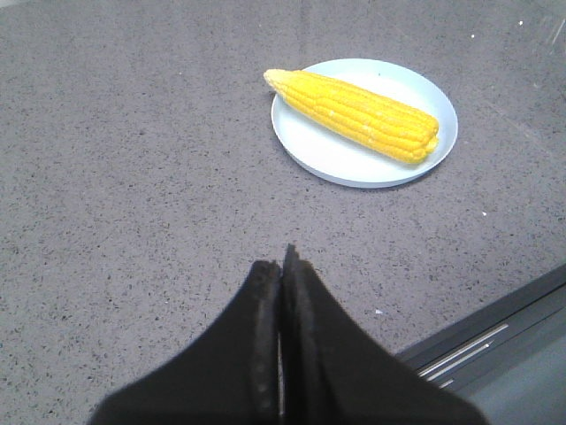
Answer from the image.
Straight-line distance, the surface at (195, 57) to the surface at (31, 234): 0.28 meters.
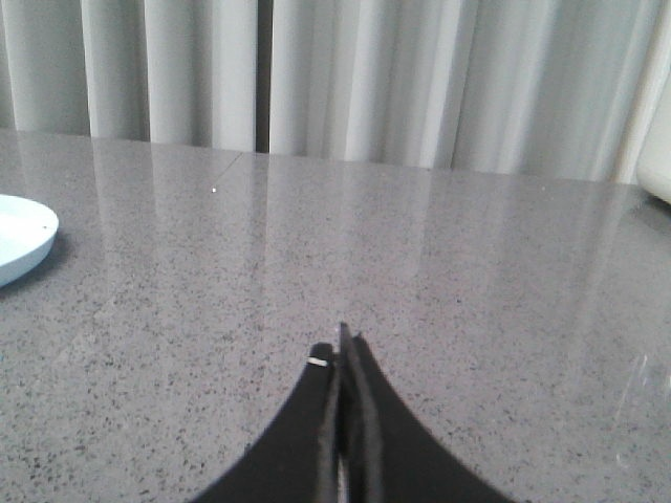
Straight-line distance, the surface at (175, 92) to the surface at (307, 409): 0.73 meters.
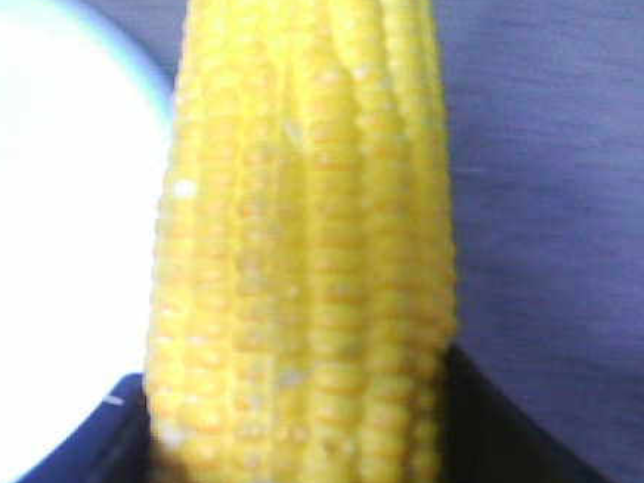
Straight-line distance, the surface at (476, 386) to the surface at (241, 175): 0.04 meters.
